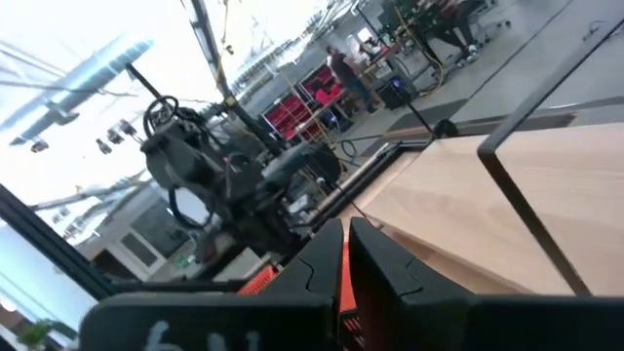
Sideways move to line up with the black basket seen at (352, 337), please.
30 mm to the right
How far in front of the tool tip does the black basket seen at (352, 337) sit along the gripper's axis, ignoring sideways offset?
174 mm
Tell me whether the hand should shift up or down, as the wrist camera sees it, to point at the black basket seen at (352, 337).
down
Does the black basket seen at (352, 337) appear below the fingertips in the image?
yes
